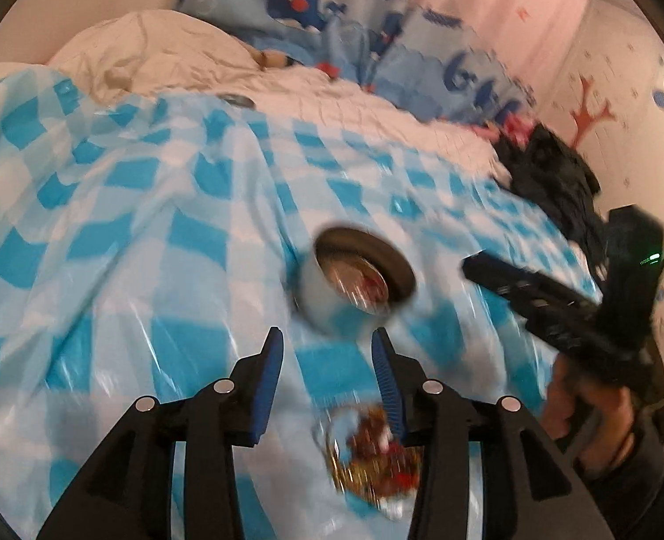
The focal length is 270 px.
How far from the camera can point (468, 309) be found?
26.1 cm

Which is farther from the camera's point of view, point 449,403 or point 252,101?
point 252,101

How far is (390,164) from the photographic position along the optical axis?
458mm

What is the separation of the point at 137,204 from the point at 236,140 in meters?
0.161

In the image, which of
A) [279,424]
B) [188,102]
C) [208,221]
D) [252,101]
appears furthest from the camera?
[252,101]

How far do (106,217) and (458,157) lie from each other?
2.994 ft

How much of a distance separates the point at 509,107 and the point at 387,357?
1600mm

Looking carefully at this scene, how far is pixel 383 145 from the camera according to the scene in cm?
51.9

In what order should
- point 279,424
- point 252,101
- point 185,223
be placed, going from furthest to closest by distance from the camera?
point 252,101, point 185,223, point 279,424

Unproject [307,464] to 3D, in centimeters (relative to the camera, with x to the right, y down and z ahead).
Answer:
(-1.5, 12.5, 14.2)

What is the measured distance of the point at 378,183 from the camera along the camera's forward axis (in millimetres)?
399

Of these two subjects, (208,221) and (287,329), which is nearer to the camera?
(287,329)

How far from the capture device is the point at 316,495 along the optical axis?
0.125 metres

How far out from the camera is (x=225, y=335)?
0.162m

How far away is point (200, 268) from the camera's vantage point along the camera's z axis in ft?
0.586

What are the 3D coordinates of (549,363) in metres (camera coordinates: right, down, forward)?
(0.306, 0.132, 0.274)

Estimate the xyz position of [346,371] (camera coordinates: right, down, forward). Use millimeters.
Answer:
(11, 76, 196)

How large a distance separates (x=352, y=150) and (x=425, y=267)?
30.0 centimetres

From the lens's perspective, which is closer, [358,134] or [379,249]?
[379,249]

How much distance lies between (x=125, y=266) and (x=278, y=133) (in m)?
0.394

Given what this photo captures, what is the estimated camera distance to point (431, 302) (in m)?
0.264

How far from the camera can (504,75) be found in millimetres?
859

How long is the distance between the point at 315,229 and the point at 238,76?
610mm
